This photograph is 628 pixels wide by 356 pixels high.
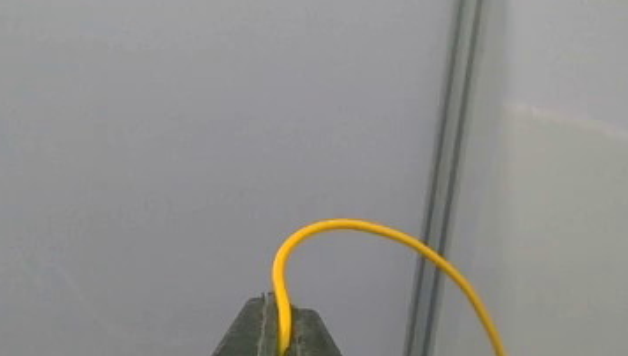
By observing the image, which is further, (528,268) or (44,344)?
(528,268)

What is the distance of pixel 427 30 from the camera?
911 millimetres

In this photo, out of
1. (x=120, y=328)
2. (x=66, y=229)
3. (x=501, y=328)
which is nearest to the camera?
(x=66, y=229)

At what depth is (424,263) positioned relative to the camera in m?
0.979

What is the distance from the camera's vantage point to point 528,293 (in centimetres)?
84.6

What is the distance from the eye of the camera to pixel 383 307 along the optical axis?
3.219 ft

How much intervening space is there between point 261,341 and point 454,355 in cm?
88.4

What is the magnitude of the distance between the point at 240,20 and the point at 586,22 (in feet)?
1.151

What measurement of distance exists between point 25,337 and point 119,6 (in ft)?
1.163

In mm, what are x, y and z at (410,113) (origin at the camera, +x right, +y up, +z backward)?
(114, 76, -929)

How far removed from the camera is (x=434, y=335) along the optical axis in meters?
0.992

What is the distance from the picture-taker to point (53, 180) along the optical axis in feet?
2.490

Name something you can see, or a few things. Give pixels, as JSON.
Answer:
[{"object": "yellow-orange cable", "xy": [399, 235]}]

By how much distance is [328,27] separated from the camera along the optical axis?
854 mm

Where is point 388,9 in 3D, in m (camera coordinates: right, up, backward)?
(0.084, 0.189, -0.881)

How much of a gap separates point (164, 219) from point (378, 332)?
334 mm

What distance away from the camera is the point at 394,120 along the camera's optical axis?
92.0 cm

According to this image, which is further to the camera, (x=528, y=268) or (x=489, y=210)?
(x=489, y=210)
